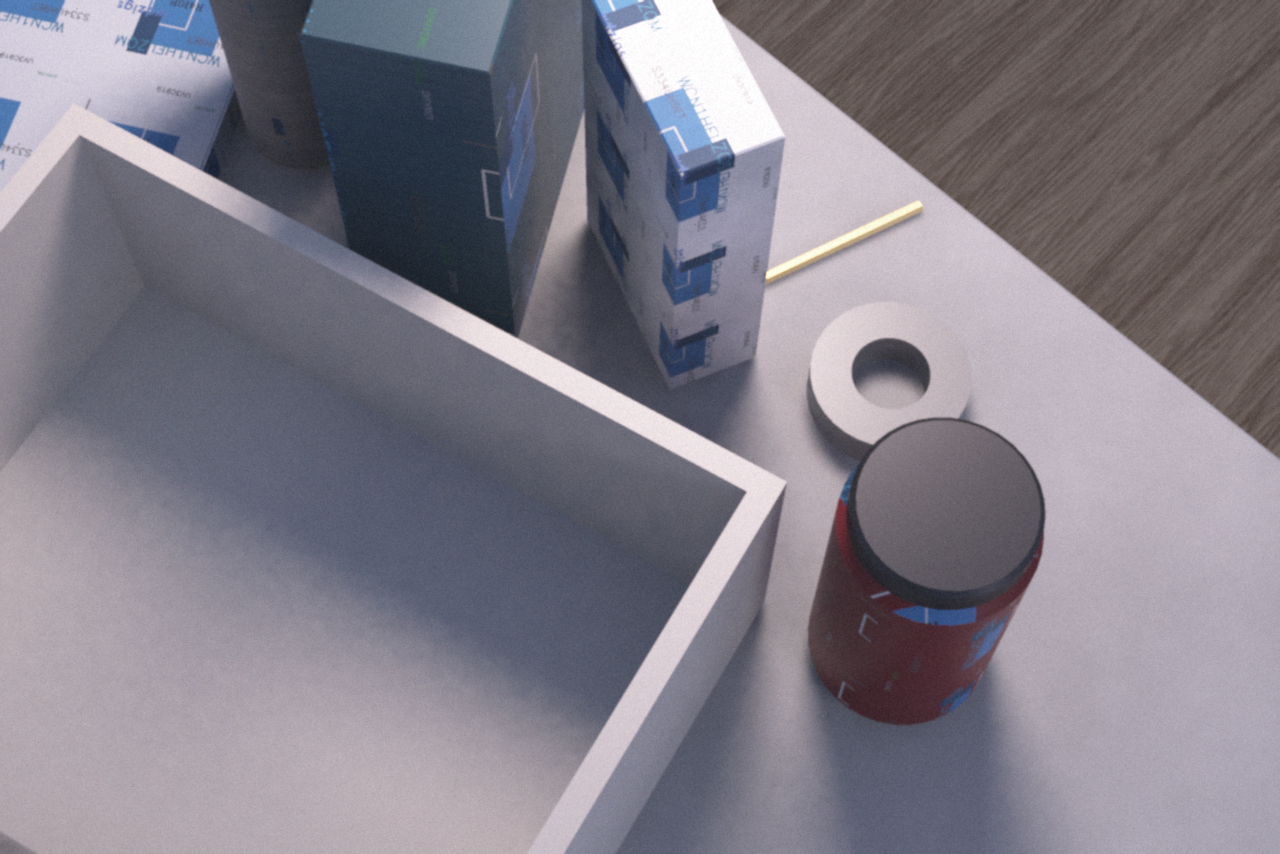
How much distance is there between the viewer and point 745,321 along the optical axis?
2.753 feet

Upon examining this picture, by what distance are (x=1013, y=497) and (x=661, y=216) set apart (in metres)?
0.167

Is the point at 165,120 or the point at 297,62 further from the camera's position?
the point at 165,120

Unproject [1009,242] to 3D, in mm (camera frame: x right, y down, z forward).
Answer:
(342, -171, 1958)

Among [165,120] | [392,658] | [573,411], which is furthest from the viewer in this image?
[165,120]

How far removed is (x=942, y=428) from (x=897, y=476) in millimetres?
24

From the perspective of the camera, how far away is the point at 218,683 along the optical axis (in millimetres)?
811

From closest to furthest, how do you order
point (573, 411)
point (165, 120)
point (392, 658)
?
point (573, 411) → point (392, 658) → point (165, 120)

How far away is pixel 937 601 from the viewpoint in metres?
0.687

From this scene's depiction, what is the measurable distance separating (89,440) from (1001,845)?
0.393 metres

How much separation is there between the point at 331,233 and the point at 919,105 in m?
1.212

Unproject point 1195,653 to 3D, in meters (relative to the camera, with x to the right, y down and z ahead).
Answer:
(0.216, 0.088, 0.823)

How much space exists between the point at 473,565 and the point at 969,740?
20.4 cm

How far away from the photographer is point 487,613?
2.704 feet

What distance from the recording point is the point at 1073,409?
86.6 cm

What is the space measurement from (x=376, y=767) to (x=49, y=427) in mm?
198

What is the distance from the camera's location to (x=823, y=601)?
2.500 ft

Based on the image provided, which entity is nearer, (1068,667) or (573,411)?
(573,411)

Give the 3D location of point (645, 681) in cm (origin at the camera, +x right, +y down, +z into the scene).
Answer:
(0.2, 8.3, 69.1)

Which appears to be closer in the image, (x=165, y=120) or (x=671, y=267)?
(x=671, y=267)

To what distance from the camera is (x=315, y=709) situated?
2.649 feet

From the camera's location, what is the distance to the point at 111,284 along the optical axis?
855mm

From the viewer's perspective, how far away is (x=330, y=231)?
2.944 ft
